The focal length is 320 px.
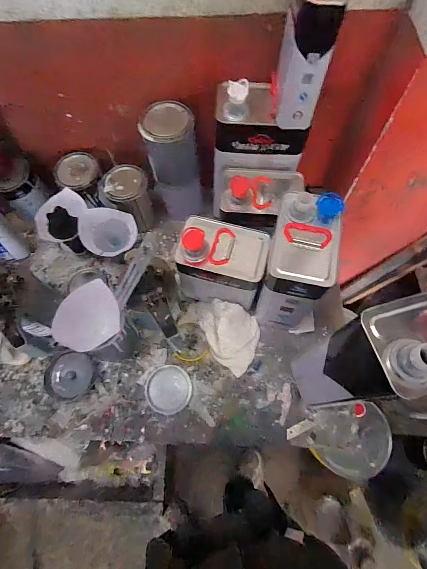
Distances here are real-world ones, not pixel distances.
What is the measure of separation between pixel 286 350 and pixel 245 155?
0.41 meters

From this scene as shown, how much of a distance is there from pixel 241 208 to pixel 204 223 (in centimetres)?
8.1

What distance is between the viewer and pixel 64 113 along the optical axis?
67.4cm

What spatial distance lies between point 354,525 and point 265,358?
69.5 cm

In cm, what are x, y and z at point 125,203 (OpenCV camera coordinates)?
(-19.8, -18.2, 71.1)

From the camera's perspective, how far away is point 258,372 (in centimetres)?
66.9

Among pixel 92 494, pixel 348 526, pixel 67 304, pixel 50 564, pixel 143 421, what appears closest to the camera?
pixel 67 304

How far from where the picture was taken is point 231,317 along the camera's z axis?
0.67 m

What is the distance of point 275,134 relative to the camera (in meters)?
0.57

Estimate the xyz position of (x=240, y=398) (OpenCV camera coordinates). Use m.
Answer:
(0.057, 0.236, 0.655)

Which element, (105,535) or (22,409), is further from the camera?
(105,535)

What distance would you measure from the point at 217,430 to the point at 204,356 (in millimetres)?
151

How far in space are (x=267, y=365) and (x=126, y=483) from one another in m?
0.46

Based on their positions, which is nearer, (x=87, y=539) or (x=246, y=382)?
(x=246, y=382)

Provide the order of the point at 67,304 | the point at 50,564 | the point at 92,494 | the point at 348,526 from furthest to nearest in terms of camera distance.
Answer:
the point at 50,564
the point at 348,526
the point at 92,494
the point at 67,304

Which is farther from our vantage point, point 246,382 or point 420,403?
point 420,403

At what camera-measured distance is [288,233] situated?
1.669ft

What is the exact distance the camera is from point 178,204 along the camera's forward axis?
2.444ft

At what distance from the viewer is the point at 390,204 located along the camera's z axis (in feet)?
2.52

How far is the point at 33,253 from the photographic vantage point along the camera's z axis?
0.80 meters

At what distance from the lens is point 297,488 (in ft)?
3.90

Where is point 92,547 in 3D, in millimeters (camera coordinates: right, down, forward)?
(-460, 999, 1198)

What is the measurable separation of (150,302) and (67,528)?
1223 millimetres
